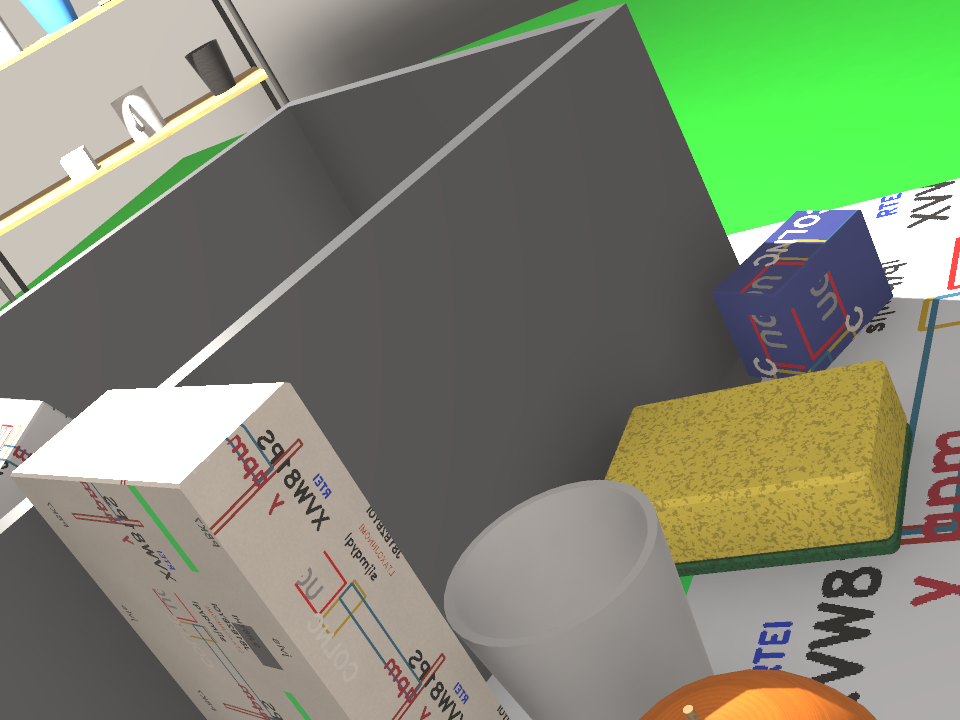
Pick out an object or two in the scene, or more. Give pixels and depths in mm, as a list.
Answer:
- sponge (774,470): 412 mm

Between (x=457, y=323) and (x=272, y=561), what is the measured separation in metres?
0.176

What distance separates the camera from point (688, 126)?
3140 mm

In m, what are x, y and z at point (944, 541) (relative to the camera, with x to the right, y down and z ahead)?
(0.157, 0.061, 0.398)

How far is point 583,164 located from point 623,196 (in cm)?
2.7

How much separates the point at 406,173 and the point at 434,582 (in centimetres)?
29.0

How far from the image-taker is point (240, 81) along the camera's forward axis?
2.307 meters

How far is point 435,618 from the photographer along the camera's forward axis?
0.315 metres

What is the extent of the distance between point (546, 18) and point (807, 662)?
499.2 centimetres

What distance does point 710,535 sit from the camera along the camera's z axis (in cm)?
42.8

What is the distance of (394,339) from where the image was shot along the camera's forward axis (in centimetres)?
41.9

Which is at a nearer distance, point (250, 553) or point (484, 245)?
point (250, 553)

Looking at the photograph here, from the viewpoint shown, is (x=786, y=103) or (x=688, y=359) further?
(x=786, y=103)

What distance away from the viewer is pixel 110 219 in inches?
237.37

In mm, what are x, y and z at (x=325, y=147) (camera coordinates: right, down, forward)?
(-90, -124, 685)

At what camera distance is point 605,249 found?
494mm

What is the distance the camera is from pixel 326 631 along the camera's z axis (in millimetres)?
289

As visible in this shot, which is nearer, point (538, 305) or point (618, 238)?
point (538, 305)
